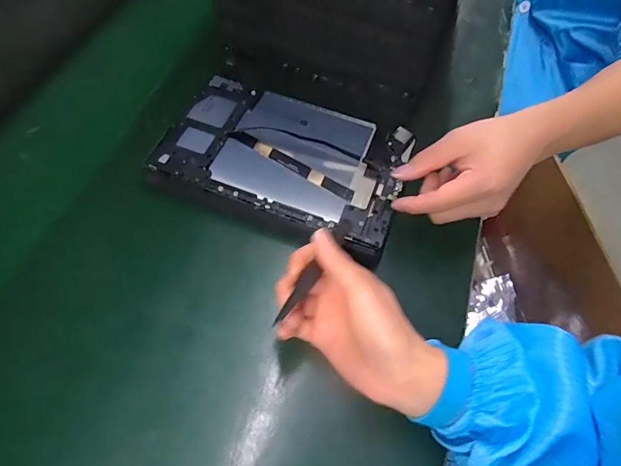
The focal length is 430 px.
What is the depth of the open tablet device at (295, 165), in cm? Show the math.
Opposite edges: (172, 126), (398, 194)
Physical span ~ 24.2 cm
Apparent span = sqrt((398 - 172)**2 + (194 - 126)**2) = 236 px
Depth = focal length * physical span / apparent span = 430 * 24.2 / 236 = 44.1 cm
